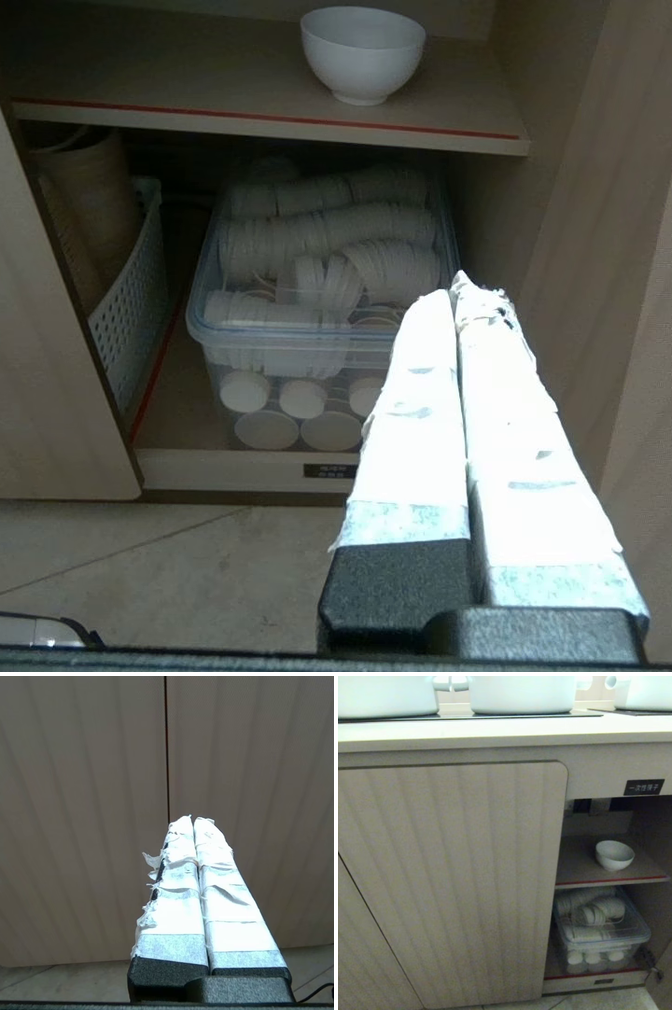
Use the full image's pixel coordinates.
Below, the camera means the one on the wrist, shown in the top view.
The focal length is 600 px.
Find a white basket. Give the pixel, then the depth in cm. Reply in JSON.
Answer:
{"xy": [131, 308], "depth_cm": 78.6}

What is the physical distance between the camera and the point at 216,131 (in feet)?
1.823

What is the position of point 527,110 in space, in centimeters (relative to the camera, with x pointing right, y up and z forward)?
(18.0, 21.1, 54.7)

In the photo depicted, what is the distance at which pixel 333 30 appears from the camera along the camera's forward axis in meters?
0.592

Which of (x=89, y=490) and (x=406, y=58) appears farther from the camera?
(x=89, y=490)

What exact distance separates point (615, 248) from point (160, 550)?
0.661 meters

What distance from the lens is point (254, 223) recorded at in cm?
79.5

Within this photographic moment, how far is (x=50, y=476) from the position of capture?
2.437 feet

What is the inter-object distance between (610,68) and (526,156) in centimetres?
18.2

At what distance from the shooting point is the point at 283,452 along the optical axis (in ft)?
2.602

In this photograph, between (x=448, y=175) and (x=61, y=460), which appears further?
(x=448, y=175)

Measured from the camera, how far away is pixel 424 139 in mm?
546

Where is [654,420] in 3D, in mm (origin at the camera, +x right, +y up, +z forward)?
(186, -49, 333)

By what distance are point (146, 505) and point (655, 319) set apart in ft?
2.302

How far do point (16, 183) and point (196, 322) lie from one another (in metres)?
0.227

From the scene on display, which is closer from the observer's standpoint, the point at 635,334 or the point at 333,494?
the point at 635,334

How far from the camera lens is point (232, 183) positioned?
2.693 feet

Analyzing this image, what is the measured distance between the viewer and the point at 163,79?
1.964 feet

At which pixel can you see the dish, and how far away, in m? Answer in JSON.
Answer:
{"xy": [362, 52], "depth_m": 0.516}
